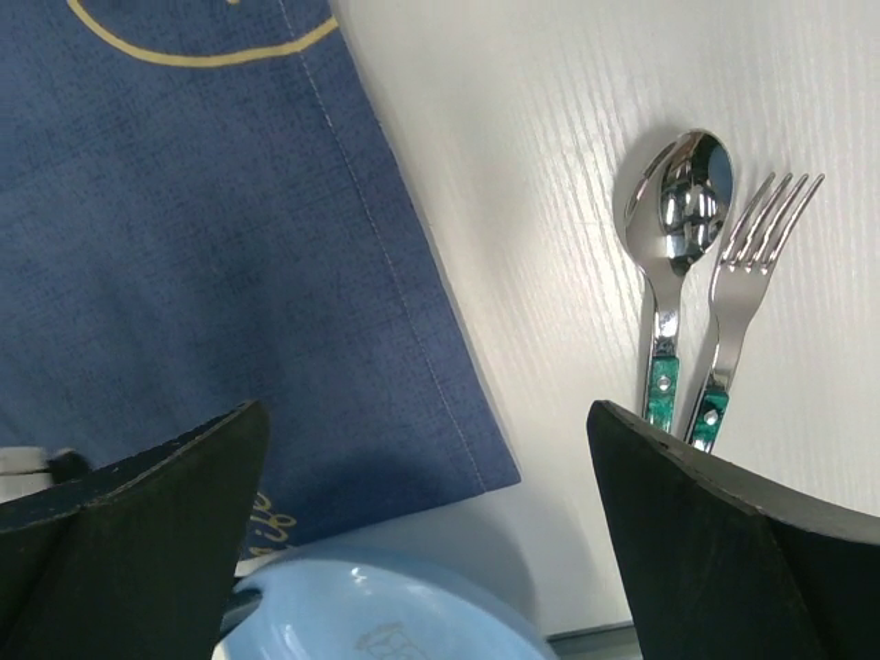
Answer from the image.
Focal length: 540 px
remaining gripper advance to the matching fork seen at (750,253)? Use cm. 9.7
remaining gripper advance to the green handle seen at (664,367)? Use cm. 6.8
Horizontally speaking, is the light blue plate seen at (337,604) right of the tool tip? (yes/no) no
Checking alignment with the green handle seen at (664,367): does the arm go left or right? right
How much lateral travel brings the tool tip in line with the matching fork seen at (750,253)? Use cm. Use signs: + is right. 14.0
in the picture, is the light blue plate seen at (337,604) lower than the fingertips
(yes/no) yes
